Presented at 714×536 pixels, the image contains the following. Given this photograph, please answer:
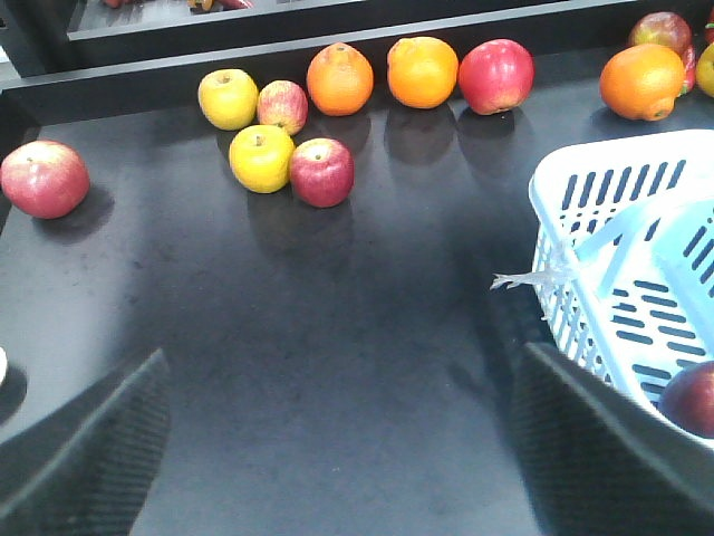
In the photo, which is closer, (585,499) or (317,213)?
(585,499)

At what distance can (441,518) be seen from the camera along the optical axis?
1.431 feet

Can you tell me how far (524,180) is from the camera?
0.65 meters

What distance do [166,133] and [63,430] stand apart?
733mm

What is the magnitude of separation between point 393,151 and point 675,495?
2.143 ft

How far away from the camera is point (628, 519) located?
8.3cm

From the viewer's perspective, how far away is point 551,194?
17.93 inches

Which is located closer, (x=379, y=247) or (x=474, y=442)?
(x=474, y=442)

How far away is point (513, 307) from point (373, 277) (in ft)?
0.47

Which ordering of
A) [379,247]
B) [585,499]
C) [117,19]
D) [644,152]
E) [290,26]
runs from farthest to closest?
[117,19] → [290,26] → [379,247] → [644,152] → [585,499]

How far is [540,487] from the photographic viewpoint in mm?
108

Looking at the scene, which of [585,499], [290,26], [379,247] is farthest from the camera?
[290,26]

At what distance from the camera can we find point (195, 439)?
1.604 ft

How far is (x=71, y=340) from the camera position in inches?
22.20

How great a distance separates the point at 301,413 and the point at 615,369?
0.862 feet

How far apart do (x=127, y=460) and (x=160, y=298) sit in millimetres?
514

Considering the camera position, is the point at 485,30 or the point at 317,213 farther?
the point at 485,30

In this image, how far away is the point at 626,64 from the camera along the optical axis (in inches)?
25.97

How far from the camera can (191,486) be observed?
46.4cm

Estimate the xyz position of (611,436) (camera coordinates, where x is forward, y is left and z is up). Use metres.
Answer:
(0.086, -0.041, -0.030)

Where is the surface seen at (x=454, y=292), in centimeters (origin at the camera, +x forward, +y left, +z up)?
(56.5, -11.4, -5.0)

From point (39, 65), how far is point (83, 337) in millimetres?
417

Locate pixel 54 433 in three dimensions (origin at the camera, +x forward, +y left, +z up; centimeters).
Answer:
(8.6, 4.4, -2.9)
